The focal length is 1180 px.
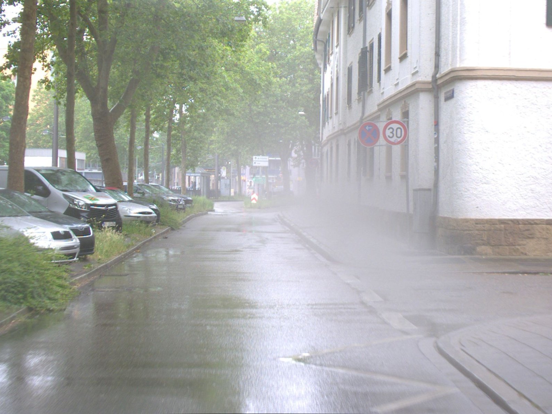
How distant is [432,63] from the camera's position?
27115mm

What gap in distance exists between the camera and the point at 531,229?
951 inches

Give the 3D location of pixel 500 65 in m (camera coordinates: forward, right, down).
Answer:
(24.10, 4.57, -2.86)

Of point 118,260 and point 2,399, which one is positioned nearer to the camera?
point 2,399

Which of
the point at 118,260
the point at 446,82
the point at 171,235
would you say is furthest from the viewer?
the point at 171,235

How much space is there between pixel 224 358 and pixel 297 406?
91.1 inches

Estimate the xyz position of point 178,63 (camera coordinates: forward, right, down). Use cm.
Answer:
(4703, -389, -569)

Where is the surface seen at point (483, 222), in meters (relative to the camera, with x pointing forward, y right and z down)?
(24.09, 4.22, 0.31)

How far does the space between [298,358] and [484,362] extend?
1635 millimetres

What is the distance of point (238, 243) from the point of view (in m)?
27.7

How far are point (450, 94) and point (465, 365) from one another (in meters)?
16.7

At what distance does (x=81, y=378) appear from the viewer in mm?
9352

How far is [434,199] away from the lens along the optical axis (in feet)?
86.8

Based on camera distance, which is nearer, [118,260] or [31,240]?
[31,240]

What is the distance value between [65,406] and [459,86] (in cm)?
1828

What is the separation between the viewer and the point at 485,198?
24.1 m

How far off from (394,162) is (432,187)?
21.8 ft

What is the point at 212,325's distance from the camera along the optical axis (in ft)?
42.4

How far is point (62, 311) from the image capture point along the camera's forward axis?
47.0 feet

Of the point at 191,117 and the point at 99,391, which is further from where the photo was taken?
the point at 191,117

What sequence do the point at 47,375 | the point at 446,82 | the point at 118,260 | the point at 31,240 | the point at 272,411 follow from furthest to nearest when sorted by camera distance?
the point at 446,82 > the point at 118,260 > the point at 31,240 > the point at 47,375 > the point at 272,411

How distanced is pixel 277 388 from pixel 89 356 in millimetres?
2354

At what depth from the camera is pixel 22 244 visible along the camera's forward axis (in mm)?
16272
